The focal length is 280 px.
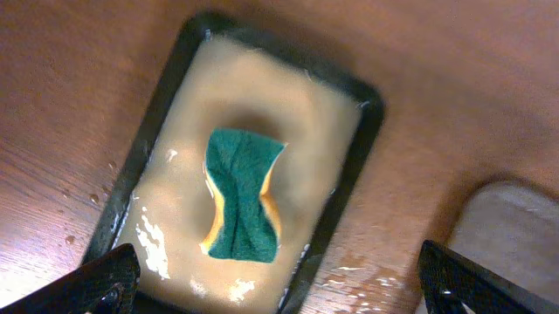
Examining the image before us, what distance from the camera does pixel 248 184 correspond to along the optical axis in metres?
0.249

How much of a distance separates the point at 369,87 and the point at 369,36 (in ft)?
0.261

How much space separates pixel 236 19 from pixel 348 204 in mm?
206

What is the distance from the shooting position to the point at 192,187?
273 millimetres

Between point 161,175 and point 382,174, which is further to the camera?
point 382,174

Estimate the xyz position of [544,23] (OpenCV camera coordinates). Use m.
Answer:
(0.291, -0.148, 0.311)

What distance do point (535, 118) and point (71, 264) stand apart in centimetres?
50.9

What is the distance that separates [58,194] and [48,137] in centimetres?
5.4

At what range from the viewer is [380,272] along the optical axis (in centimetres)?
30.1

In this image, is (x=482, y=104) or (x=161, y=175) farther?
(x=482, y=104)

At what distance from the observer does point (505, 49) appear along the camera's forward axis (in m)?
0.307

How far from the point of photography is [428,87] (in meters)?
0.300

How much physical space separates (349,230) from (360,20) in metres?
0.218

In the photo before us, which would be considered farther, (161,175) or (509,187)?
(509,187)

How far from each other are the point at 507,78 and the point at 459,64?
0.193ft

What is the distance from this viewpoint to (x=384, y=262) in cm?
30.1

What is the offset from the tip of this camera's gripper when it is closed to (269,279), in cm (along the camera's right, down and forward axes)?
(-1.1, 8.9, 18.8)

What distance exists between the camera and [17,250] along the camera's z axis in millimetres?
263

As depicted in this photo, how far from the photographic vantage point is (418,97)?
0.982 feet

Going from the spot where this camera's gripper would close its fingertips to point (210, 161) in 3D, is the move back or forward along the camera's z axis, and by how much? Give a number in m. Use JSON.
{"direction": "forward", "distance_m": 0.151}

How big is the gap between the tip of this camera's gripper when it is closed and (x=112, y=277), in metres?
0.050

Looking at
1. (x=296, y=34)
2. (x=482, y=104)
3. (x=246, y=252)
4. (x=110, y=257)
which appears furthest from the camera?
(x=482, y=104)

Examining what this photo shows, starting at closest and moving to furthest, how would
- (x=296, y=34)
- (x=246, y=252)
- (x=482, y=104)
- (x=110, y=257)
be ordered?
(x=110, y=257) < (x=246, y=252) < (x=296, y=34) < (x=482, y=104)

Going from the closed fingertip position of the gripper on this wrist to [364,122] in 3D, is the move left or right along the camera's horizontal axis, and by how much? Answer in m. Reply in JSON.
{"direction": "right", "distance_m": 0.083}

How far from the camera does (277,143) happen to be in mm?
249

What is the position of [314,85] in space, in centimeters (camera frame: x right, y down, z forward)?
(3.3, -7.1, 28.0)

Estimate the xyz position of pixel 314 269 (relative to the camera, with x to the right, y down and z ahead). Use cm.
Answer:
(3.1, 10.3, 26.2)
